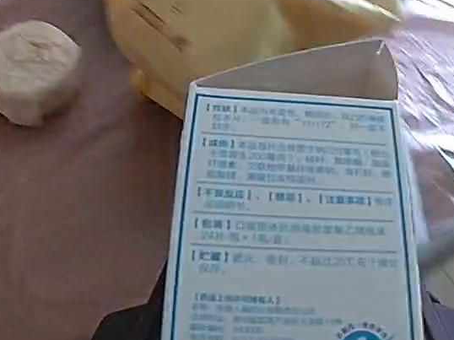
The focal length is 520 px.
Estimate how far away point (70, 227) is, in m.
0.208
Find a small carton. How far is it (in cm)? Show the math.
Pixel: (293, 313)
Edge pixels: (168, 268), (416, 259)
Size in the image = √((416 - 168)² + (268 - 259)²) = 248 px
Real size ≈ 4.3 cm
Distance from the camera = focal length × real size / size in the image = 520 × 4.3 / 248 = 9.0 cm
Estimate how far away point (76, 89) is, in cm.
24.8
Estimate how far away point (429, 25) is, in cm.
35.8
